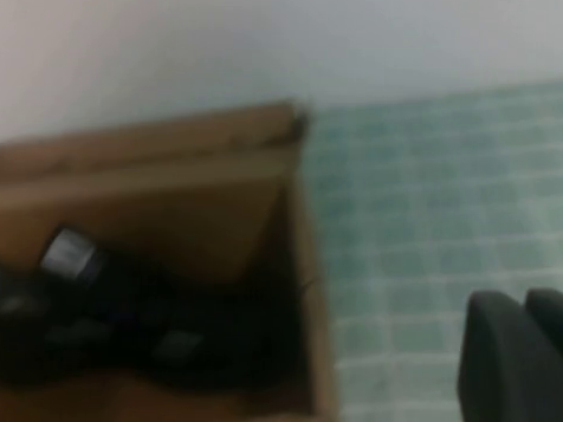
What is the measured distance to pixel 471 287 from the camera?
585 mm

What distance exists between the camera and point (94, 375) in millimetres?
561

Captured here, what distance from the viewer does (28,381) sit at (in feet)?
1.826

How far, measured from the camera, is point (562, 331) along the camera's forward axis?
0.316 ft

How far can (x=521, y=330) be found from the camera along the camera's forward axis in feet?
0.309

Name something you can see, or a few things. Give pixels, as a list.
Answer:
- box (110, 164)

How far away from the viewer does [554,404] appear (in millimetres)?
67
